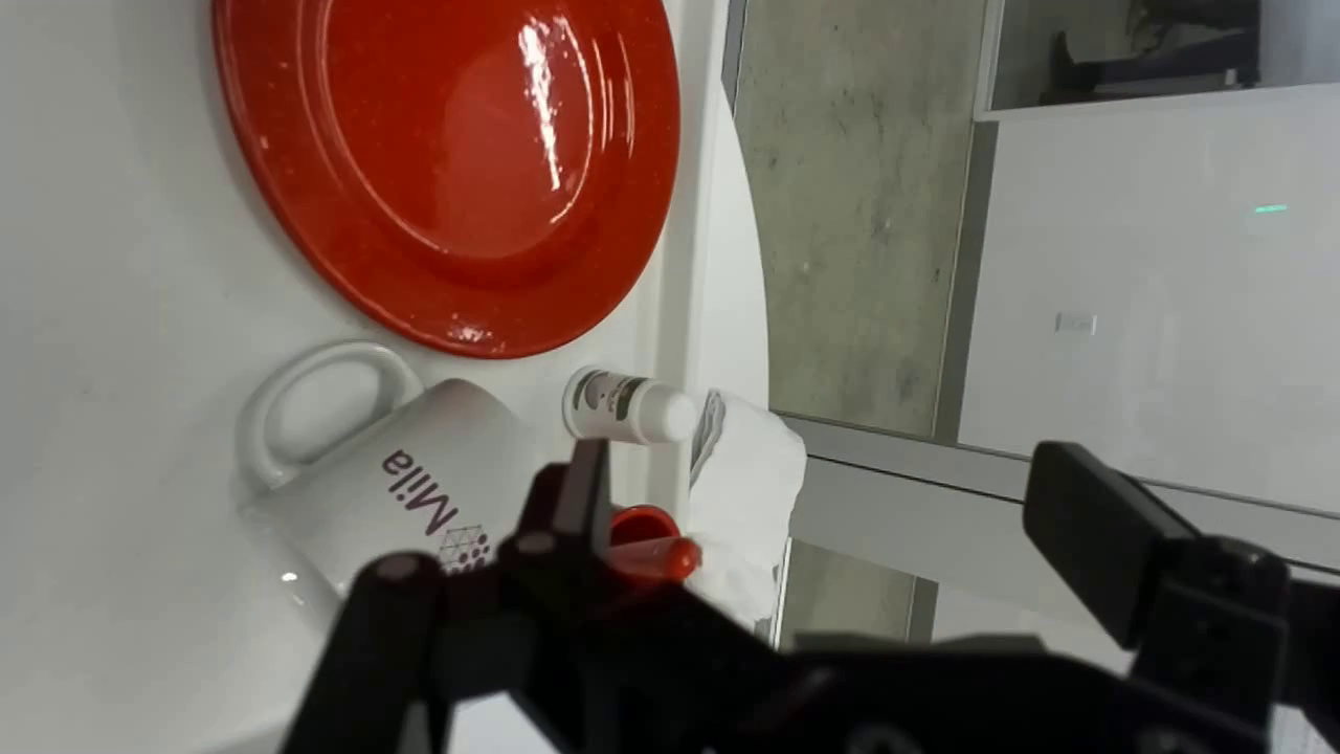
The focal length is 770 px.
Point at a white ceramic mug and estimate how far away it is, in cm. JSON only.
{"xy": [421, 485], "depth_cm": 28.8}
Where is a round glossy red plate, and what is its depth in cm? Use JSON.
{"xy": [458, 124], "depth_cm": 35.8}
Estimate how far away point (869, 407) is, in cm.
262.9
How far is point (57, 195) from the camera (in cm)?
25.3
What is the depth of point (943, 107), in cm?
282.8
